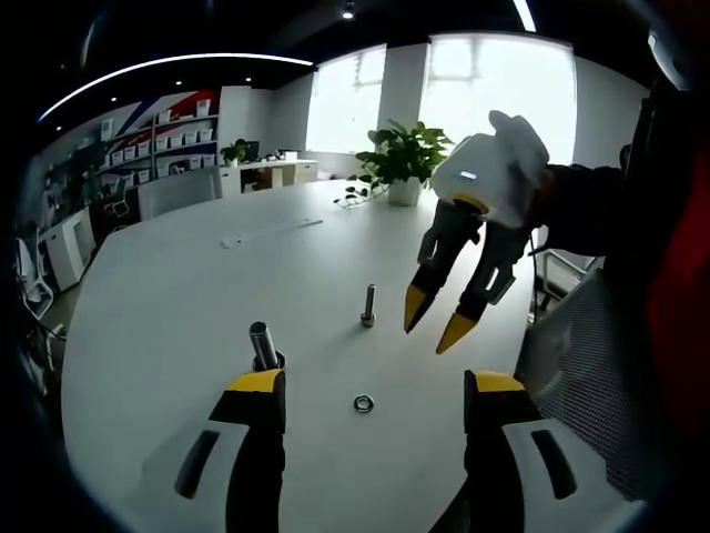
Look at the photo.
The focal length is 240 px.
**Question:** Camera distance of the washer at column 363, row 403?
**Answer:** Roughly 8.0 inches.

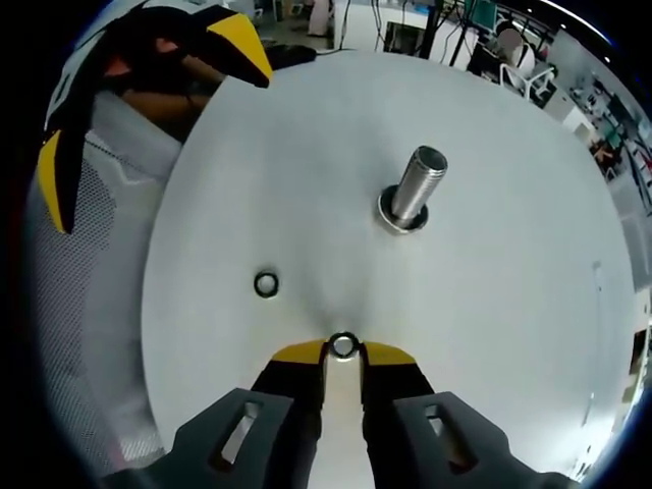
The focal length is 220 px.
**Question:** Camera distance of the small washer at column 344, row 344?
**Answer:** Roughly 4.8 inches.

